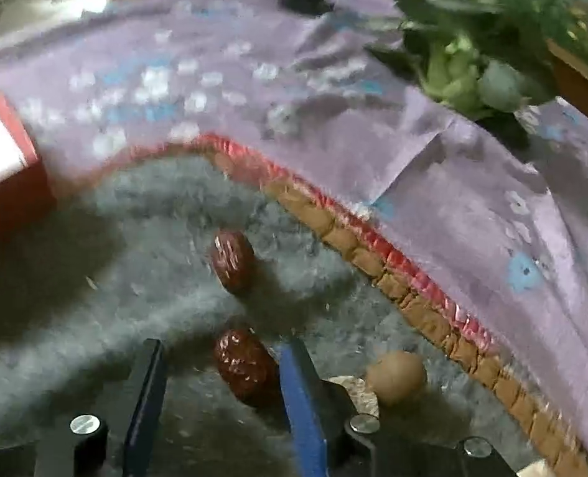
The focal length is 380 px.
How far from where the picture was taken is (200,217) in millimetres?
171

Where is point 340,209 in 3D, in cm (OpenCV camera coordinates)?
(2.2, -1.4, 18.2)

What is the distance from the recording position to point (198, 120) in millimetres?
231

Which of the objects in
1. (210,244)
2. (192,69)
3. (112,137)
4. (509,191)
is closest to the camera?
(210,244)

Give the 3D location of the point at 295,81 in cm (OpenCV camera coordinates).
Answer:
(0.5, -12.1, 28.2)

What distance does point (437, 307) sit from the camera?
15.8cm

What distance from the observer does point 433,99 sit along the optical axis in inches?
11.56

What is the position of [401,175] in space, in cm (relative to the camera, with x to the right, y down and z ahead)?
(6.6, -3.8, 22.5)

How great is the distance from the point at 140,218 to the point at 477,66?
0.259 metres

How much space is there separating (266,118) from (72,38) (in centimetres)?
25.1

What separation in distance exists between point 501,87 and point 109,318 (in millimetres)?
278

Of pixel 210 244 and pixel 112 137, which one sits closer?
pixel 210 244

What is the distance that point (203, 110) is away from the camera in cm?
23.9

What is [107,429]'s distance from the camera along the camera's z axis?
0.069 m

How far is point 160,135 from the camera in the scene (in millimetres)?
217

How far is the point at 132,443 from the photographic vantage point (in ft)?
0.225

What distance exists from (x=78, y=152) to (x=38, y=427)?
16.3 cm

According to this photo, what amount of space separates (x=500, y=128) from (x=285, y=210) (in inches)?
8.98

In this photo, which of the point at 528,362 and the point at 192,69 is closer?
the point at 528,362

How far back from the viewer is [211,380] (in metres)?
0.128

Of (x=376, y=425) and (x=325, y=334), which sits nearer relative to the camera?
(x=376, y=425)

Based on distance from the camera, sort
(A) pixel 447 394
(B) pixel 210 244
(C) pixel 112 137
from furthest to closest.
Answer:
(C) pixel 112 137
(B) pixel 210 244
(A) pixel 447 394

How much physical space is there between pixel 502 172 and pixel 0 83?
42.1cm
